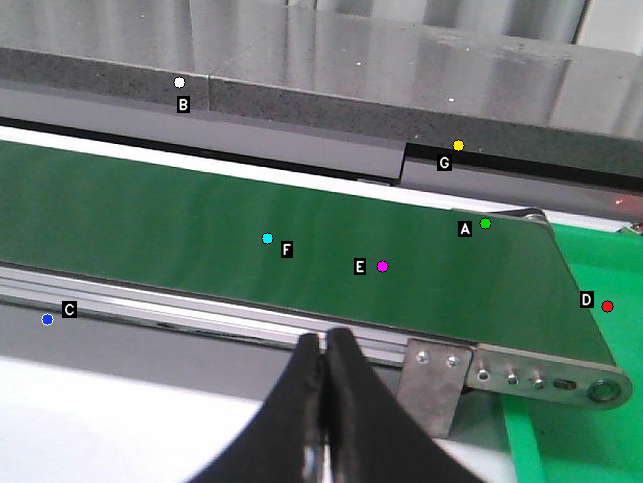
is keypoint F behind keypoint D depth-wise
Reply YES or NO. NO
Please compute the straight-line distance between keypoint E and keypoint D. 229 mm
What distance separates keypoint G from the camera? 541 mm
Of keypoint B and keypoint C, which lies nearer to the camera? keypoint C
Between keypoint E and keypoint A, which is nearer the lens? keypoint E
